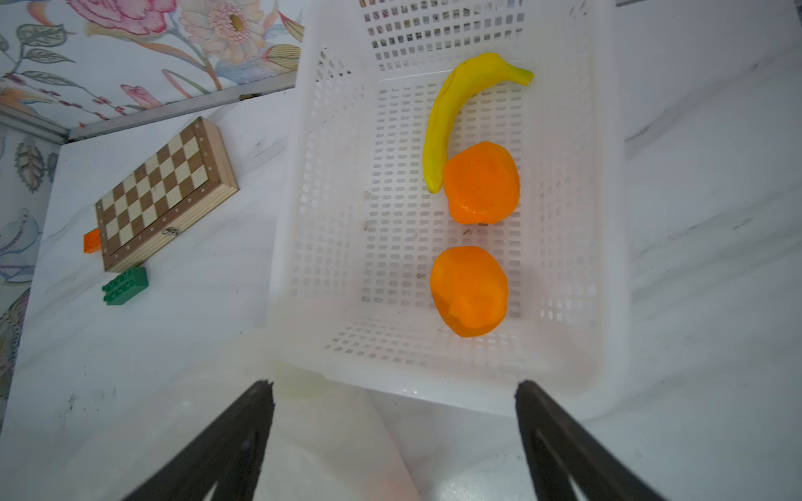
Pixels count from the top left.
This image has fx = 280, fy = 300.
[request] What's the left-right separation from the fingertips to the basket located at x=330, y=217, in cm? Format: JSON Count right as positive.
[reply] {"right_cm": -6.2}
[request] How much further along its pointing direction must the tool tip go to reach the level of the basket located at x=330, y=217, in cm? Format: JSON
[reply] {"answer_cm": 21.8}
